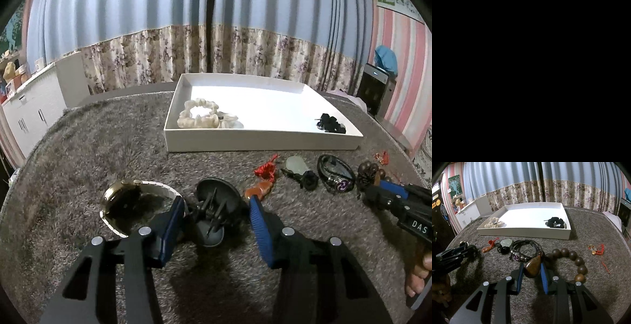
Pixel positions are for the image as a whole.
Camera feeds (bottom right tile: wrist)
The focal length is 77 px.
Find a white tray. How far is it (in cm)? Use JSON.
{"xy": [524, 232], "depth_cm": 20.8}
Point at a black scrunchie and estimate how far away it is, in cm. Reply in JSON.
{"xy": [555, 222], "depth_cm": 25.4}
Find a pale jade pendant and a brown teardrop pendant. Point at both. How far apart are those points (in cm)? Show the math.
Pale jade pendant: at (506, 242), depth ≈ 20.6 cm
Brown teardrop pendant: at (532, 268), depth ≈ 11.1 cm
Difference across the image ≈ 8.2 cm
Depth difference = 20.6 − 11.1 = 9.5 cm
Straight-line distance = √(difference across the image² + depth difference²) = √(8.2² + 9.5²) = 12.5 cm
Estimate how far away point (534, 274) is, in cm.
10.9
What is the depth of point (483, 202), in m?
0.988
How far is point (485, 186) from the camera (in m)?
1.066
